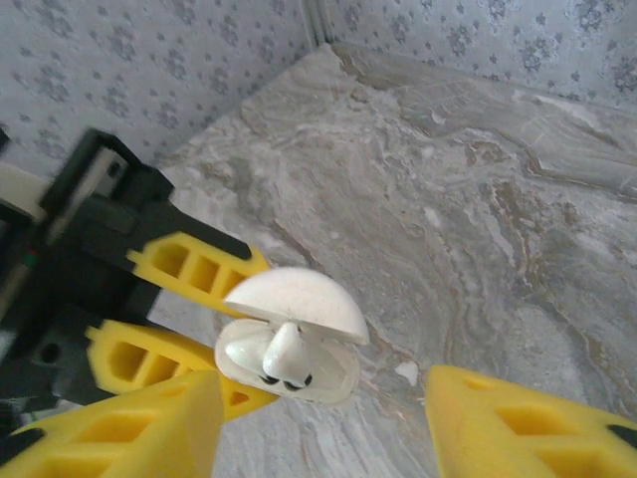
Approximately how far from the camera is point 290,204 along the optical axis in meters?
0.508

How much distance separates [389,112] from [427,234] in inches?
9.33

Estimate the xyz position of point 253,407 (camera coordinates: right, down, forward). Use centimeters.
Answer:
(-2.2, 5.5, 12.5)

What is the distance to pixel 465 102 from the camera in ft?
1.802

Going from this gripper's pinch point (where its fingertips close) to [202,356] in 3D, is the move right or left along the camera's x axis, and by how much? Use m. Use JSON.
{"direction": "left", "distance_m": 0.040}

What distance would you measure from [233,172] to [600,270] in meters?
0.465

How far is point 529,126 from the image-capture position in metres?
0.490

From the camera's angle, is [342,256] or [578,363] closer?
[578,363]

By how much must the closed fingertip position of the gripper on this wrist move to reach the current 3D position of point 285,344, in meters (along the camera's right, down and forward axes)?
(-0.011, -0.006, 0.015)

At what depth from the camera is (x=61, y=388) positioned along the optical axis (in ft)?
0.383

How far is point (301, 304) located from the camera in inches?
4.41

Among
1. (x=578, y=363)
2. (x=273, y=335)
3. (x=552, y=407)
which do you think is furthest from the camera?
(x=578, y=363)

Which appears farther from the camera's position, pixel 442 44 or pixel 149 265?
pixel 442 44

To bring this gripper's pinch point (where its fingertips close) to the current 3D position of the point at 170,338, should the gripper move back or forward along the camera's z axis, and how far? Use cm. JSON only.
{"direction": "forward", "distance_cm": 3.8}

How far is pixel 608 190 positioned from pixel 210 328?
449 millimetres

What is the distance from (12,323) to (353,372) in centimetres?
10.7

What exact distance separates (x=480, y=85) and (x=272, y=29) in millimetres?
398

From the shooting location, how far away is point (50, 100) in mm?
543

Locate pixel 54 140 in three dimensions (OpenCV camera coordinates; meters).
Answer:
(-0.394, -0.144, 0.569)

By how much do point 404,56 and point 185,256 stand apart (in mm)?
650

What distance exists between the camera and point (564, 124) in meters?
0.477

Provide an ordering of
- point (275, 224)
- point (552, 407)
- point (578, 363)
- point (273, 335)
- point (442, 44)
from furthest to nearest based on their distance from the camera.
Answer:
point (442, 44) → point (275, 224) → point (578, 363) → point (273, 335) → point (552, 407)

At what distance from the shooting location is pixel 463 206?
1.440 feet

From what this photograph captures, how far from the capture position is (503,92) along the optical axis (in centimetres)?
54.2

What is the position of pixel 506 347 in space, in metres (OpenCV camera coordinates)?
(0.162, 0.094, 0.336)

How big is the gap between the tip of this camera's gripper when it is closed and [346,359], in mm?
30
